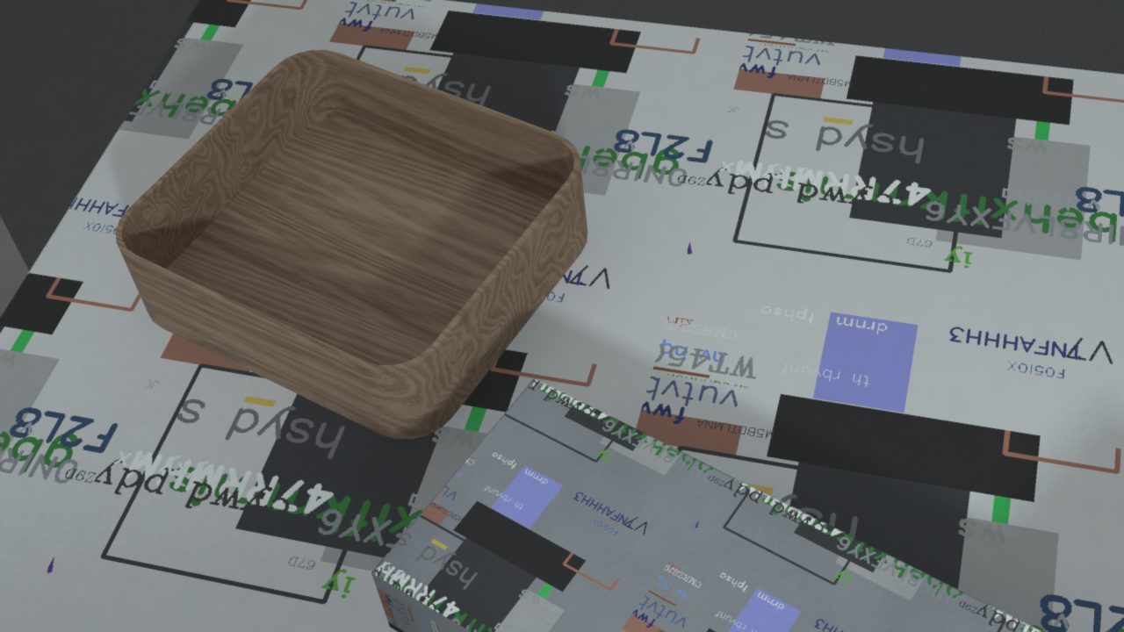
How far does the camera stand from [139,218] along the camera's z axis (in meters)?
0.544

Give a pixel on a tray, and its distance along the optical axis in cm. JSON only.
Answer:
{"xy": [358, 239], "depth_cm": 56.8}

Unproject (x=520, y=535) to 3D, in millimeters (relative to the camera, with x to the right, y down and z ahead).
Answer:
(-12, 63, 447)

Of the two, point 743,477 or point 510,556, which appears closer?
point 510,556

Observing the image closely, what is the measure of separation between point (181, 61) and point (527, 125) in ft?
0.581

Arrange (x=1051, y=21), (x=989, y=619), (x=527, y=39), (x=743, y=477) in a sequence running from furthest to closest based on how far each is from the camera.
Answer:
(x=1051, y=21), (x=527, y=39), (x=743, y=477), (x=989, y=619)

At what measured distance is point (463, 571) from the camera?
1.446ft

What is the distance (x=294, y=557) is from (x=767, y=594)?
151 mm

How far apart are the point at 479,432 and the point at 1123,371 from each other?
210 mm

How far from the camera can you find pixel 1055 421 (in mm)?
497

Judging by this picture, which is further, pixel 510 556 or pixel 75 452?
pixel 75 452

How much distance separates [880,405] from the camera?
50.6 cm

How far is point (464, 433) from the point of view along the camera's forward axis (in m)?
0.513

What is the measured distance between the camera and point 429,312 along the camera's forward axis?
21.38 inches

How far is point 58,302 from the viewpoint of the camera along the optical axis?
1.853 ft

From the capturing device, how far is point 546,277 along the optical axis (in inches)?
21.31

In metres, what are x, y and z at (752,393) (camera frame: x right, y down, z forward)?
(0.062, 0.025, 0.513)

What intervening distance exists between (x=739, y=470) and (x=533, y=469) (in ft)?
0.239
